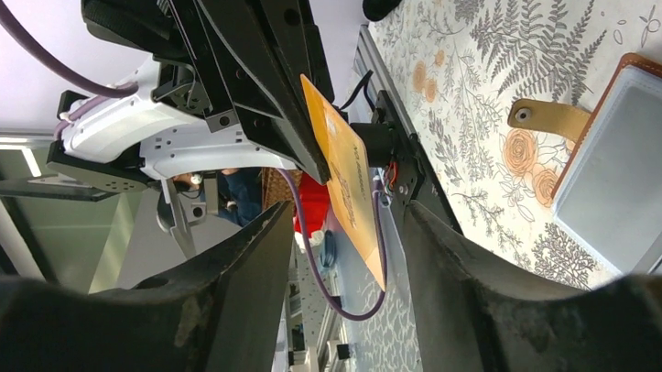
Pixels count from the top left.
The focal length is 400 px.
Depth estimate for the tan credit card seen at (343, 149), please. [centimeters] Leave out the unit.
14.6
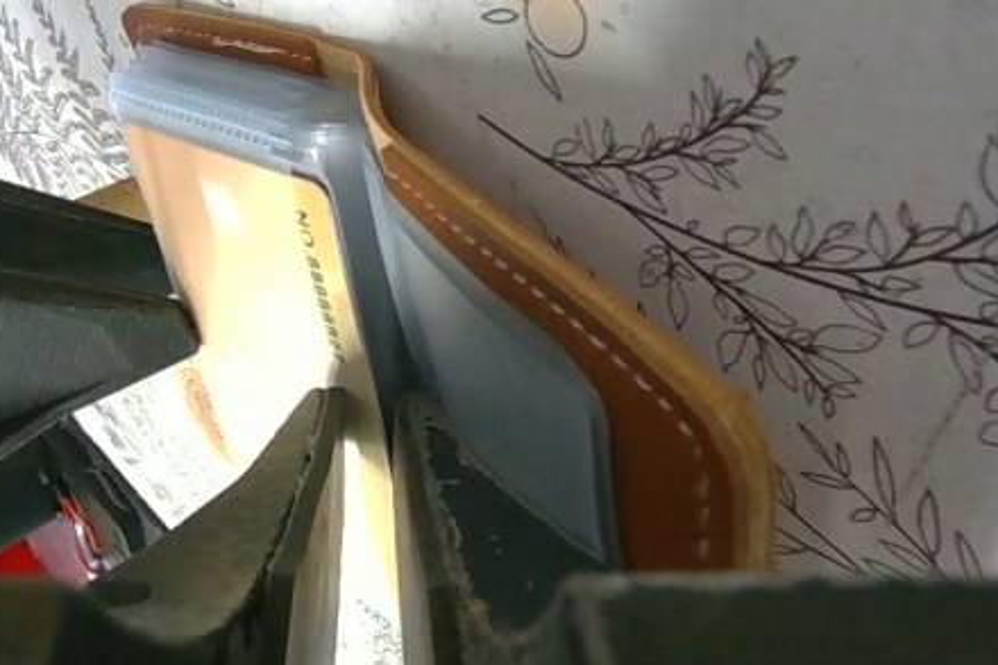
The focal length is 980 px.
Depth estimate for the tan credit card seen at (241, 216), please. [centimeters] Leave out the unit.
14.8
